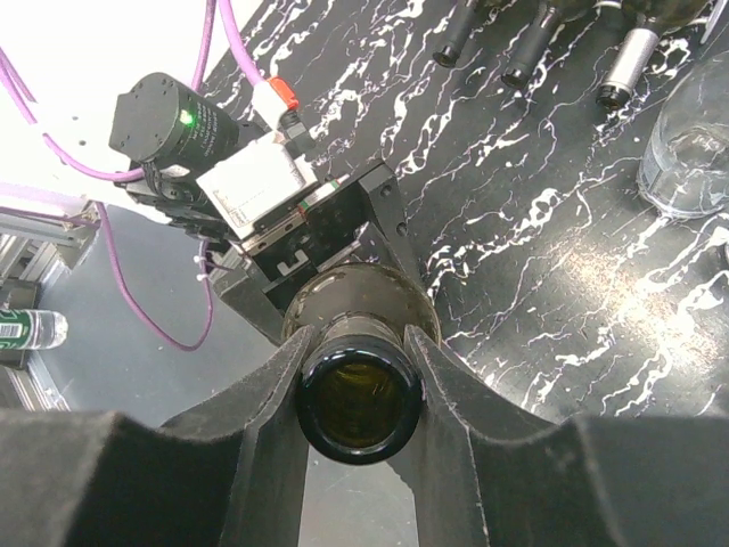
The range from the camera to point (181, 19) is 67 cm.
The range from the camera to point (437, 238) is 52 cm.
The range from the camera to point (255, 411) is 8 cm.
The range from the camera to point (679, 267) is 42 cm.
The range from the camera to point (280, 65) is 65 cm.
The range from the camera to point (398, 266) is 31 cm.
